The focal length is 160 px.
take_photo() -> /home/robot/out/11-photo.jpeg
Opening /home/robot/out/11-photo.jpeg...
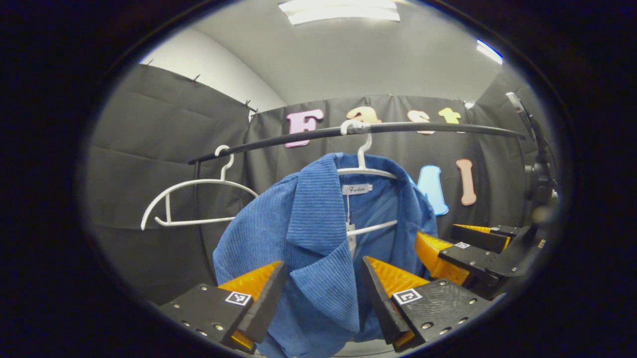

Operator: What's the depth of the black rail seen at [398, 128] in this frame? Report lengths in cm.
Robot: It's roughly 22.1 cm from the lens.
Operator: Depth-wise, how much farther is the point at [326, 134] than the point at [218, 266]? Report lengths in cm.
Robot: I'd say 13.5 cm.
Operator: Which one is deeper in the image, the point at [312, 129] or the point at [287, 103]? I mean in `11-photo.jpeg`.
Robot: The point at [287, 103] is deeper.
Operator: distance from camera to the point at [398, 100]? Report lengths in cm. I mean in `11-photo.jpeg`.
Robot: Estimated at 86.3 cm.
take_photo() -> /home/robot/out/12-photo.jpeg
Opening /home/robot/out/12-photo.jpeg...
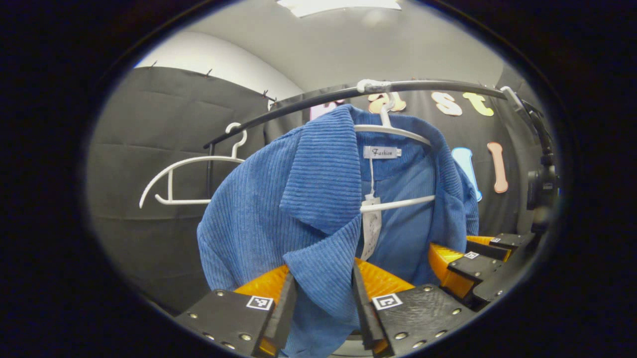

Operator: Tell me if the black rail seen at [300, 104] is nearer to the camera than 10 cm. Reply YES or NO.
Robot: NO
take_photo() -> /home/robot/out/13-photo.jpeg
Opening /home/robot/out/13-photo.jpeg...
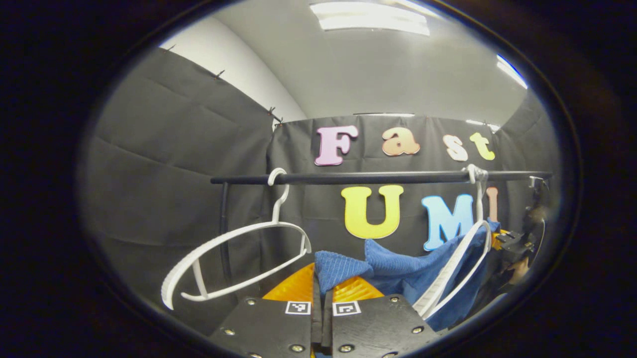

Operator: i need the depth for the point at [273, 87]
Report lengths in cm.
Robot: I'd say 152.6 cm.
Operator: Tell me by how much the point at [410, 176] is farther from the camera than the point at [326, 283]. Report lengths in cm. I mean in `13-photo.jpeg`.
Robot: The point at [410, 176] is 9.7 cm farther back.
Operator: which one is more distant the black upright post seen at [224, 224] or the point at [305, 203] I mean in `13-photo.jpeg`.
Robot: The point at [305, 203], I'd say.
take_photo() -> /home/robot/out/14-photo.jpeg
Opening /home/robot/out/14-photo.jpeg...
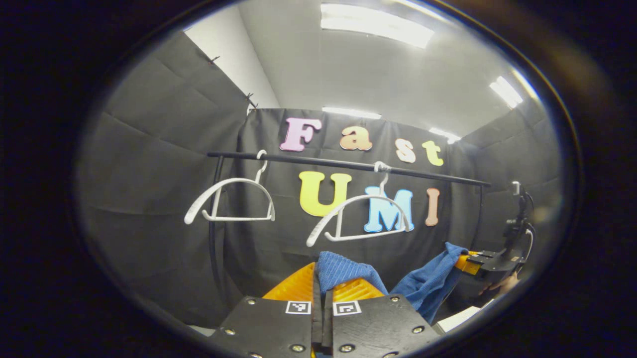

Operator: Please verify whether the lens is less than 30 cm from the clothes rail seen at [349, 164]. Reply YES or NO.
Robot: NO
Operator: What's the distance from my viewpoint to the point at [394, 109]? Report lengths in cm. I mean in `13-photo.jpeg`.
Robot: The depth is 214.1 cm.
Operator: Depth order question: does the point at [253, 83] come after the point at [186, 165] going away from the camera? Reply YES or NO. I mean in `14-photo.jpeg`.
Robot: YES
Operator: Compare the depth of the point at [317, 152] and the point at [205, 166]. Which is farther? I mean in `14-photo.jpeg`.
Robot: That would be the point at [317, 152].
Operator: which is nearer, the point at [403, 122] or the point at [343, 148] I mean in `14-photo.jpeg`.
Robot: the point at [343, 148]
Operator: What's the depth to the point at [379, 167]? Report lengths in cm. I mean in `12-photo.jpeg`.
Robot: Around 18.1 cm.
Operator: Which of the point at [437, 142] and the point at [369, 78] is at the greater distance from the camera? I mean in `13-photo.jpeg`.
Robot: It's the point at [369, 78].
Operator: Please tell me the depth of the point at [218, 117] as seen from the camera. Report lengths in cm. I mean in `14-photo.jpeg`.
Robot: Its depth is about 82.8 cm.
